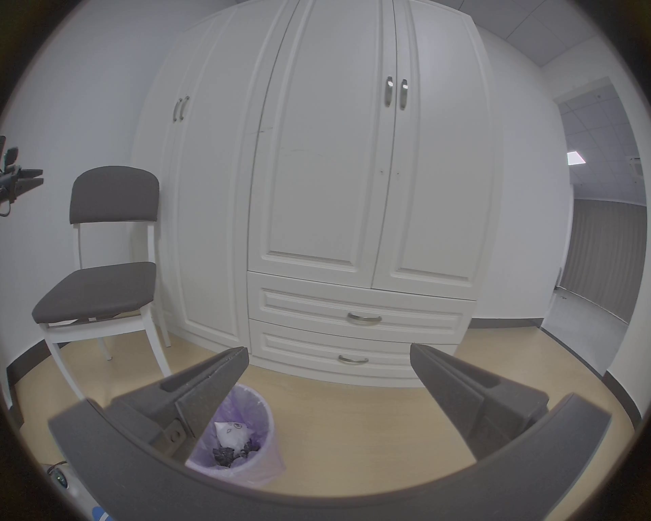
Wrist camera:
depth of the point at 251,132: 0.445 m
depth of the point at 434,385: 0.066 m
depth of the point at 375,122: 0.408 m
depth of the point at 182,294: 0.617 m
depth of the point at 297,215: 0.494 m
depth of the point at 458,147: 0.390 m
